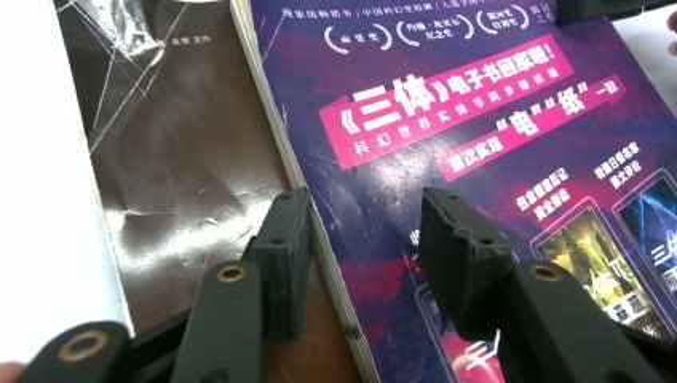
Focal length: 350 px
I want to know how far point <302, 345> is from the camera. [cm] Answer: The depth is 10.7 centimetres.
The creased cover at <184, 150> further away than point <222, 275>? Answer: yes
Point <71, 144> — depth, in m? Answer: The camera is 0.111 metres from point <71, 144>.
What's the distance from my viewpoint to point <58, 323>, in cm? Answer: 9.3 centimetres from the camera.
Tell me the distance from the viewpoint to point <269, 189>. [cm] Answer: Close to 11.7 centimetres.
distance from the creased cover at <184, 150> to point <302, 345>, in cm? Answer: Looks like 7.3 centimetres.
